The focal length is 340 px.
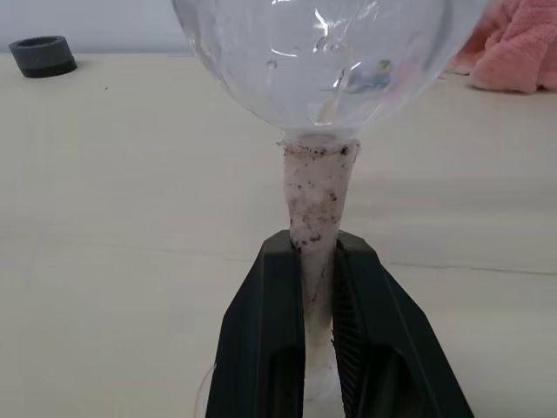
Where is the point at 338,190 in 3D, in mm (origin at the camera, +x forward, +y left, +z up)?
(74, -14, 4)

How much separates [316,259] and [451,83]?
349 millimetres

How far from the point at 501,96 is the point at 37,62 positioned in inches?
19.65

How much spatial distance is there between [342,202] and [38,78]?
48.0 centimetres

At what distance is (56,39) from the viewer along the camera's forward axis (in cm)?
42.1

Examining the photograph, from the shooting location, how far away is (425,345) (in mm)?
61

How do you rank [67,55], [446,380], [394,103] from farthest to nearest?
1. [67,55]
2. [394,103]
3. [446,380]

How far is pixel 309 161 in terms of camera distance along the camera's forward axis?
0.233 feet

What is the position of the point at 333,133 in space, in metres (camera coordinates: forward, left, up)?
(0.072, -0.012, 0.016)

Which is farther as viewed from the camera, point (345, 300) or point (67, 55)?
point (67, 55)

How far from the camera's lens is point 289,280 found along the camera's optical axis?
7.0cm

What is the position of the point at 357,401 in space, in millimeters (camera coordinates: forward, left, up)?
(68, -16, -38)

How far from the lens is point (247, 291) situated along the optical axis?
7.0cm

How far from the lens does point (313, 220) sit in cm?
7.5

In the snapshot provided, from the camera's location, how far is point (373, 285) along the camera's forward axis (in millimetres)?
70

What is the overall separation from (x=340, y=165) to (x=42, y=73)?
0.471 meters

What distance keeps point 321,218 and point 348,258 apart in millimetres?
11

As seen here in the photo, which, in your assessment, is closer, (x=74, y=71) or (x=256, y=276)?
(x=256, y=276)

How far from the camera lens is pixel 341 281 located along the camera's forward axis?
7.6 centimetres

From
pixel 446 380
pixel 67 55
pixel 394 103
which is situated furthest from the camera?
pixel 67 55

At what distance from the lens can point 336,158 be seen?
0.071 m
